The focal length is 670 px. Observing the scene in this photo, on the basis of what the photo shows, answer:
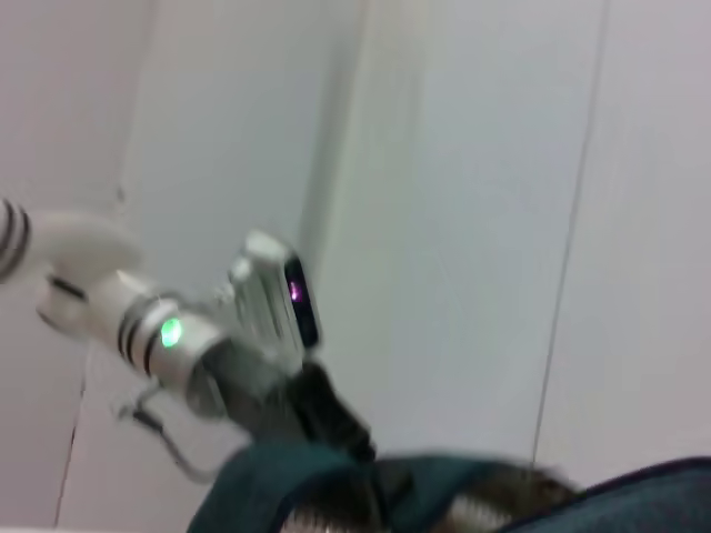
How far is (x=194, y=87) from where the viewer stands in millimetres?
1530

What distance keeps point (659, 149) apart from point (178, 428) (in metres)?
1.285

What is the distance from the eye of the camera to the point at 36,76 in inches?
57.25

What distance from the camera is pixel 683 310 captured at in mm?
529

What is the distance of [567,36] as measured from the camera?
2.406 feet

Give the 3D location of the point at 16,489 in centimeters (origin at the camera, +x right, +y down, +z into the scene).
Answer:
(-74.5, 47.4, 145.7)

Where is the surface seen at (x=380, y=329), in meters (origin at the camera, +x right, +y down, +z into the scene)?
(0.028, 0.096, 1.060)

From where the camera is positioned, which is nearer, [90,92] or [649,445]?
[649,445]

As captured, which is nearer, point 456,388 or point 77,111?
point 456,388

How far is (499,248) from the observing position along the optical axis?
782 mm

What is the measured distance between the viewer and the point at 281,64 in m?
1.567

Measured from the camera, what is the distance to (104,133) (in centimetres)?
150.0

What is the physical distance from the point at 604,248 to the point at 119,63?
1246 millimetres

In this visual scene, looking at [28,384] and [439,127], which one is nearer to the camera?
[439,127]

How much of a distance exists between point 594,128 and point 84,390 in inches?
49.06

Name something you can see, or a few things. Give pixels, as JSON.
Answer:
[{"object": "bag", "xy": [467, 501]}]

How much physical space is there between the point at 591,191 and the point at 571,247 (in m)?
0.057

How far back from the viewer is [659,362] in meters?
0.542
